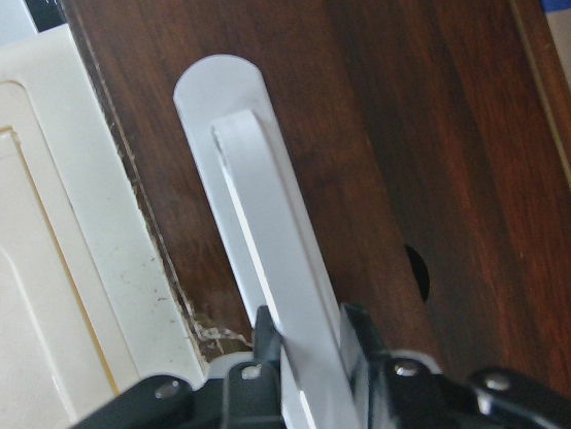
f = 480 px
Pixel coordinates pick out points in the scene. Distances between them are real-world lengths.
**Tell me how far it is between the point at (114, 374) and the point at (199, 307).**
Looks like 79 mm.

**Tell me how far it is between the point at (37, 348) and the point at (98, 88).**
Looks like 119 mm.

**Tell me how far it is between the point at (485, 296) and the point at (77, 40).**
Looks like 209 mm.

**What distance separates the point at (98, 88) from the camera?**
174 mm.

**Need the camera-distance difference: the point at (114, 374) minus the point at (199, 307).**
Around 50 mm, I think.

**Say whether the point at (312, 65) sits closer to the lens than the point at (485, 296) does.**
yes

